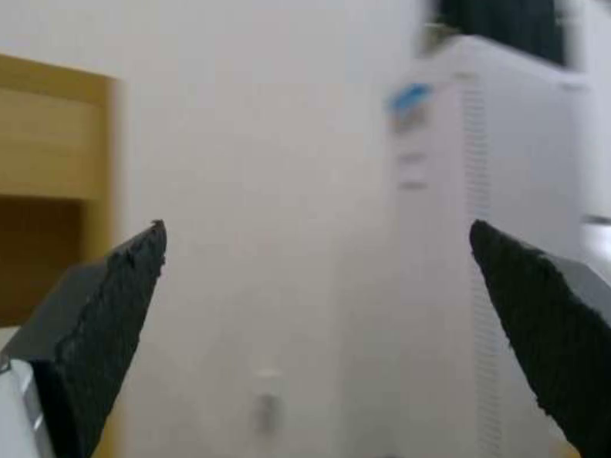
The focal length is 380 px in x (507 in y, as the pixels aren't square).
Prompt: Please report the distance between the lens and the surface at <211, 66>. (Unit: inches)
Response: 46.3 inches, roughly.

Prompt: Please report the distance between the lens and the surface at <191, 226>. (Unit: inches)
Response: 43.6 inches, roughly.

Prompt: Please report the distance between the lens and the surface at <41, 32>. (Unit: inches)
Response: 36.9 inches, roughly.

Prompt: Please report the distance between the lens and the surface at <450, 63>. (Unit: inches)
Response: 35.5 inches, roughly.

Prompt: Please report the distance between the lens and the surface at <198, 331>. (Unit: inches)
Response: 43.7 inches, roughly.

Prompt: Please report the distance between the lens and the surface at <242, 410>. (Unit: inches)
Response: 46.4 inches, roughly.

